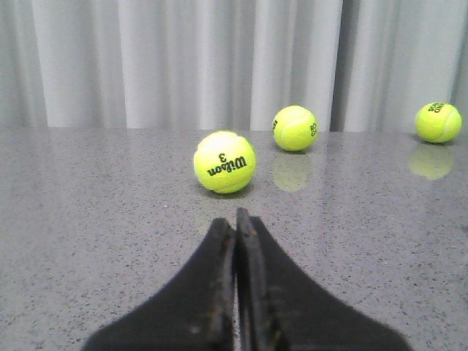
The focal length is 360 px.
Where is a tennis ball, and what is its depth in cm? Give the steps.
Pixel: (224, 162)
Edge pixels: (211, 189), (238, 135)
Apparent span = √((238 − 211)² + (189 − 135)²) = 60 px
Physical span ≈ 6.5 cm
Distance = focal length × physical span ÷ apparent span = 360 × 6.5 ÷ 60 = 39.0 cm
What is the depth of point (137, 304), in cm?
23.4
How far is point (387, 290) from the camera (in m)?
0.250
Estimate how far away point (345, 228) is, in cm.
32.9
